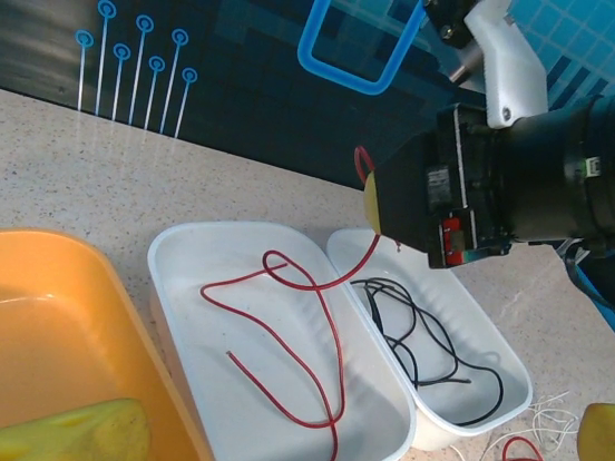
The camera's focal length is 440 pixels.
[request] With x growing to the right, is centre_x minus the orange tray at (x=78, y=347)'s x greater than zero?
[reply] Yes
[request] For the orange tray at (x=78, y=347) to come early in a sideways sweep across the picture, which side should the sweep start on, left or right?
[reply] Left
